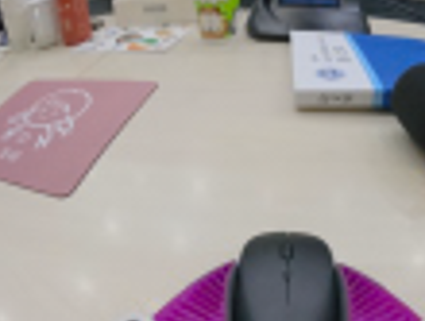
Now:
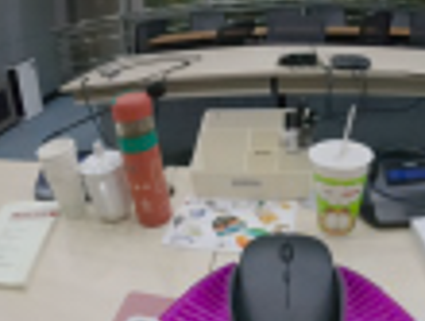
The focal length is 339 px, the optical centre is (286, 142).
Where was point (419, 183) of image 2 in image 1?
[313, 7]
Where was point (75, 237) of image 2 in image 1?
[13, 61]
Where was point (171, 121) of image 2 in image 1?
hidden
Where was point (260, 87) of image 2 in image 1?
out of view
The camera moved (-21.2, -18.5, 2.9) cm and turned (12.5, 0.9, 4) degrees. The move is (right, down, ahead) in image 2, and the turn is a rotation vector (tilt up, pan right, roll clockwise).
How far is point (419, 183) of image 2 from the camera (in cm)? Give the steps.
In image 1: (313, 7)
Lens distortion: too large to triangulate
Estimated depth ≈ 56.7 cm
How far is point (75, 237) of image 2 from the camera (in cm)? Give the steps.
In image 1: (13, 61)
Lens distortion: too large to triangulate
Estimated depth ≈ 49.7 cm
